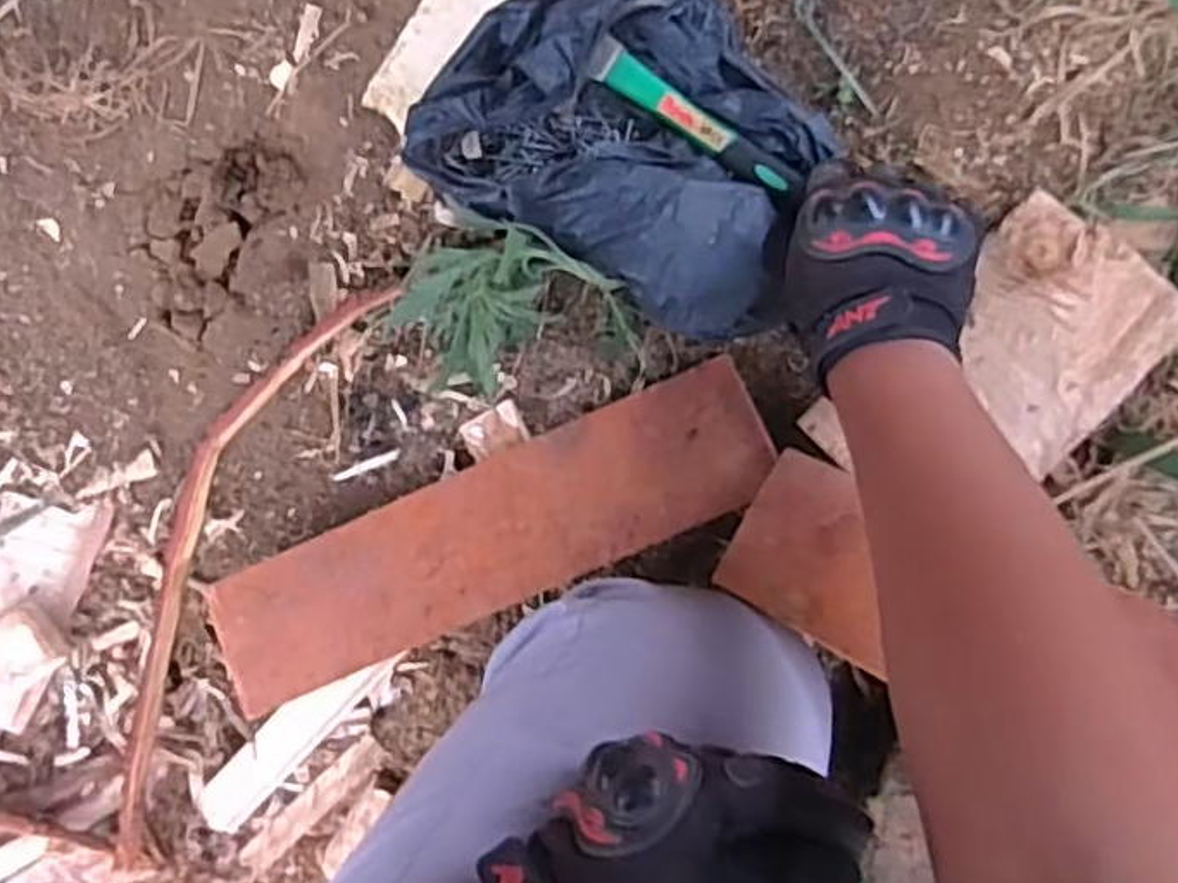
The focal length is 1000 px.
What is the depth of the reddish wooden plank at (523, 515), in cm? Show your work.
Edges: (222, 654), (762, 419)
Actual size ≈ 38.7 cm
Size in pixels = sqrt((762 - 222)^2 + (654 - 419)^2) = 589 px
Distance from the camera = focal length * actual size / size in pixels = 1000 * 38.7 / 589 = 65.7 cm
